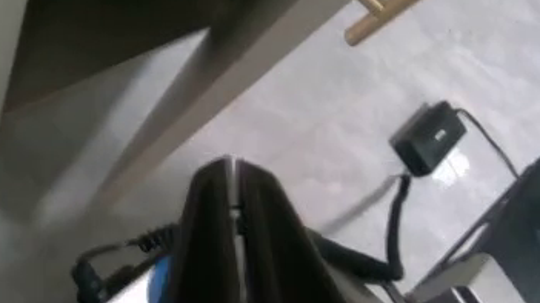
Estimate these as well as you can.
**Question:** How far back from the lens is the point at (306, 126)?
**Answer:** 0.980 meters

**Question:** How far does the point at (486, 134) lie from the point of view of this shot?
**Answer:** 1.339 meters

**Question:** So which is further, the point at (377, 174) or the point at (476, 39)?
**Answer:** the point at (476, 39)

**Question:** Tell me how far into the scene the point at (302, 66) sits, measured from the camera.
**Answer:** 1.018 meters

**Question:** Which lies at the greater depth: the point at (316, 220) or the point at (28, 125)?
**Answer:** the point at (316, 220)

